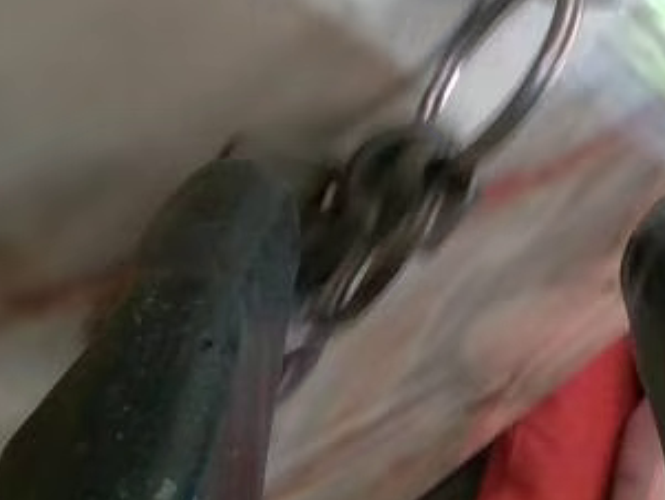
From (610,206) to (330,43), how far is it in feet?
0.652

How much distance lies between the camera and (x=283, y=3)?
10.7 cm

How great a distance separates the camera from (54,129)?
0.103 meters

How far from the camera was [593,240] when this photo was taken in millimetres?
320

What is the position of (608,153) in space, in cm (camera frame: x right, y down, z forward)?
(7.5, -2.6, 23.7)

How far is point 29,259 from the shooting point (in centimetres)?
12.3

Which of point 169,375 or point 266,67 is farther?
point 266,67

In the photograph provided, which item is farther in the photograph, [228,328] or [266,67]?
[266,67]

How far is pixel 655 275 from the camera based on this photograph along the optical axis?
87 millimetres

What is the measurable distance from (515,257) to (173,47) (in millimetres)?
181

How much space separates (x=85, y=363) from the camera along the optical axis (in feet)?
0.223

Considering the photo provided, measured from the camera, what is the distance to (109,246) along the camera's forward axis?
0.428 feet

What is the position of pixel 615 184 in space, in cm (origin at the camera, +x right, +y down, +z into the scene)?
(8.7, -2.0, 26.9)

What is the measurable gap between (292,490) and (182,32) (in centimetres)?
28.3

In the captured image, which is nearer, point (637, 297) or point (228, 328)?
point (228, 328)

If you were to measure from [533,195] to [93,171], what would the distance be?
0.139 m

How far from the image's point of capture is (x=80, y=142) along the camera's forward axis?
108mm

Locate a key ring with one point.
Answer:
(502, 58)
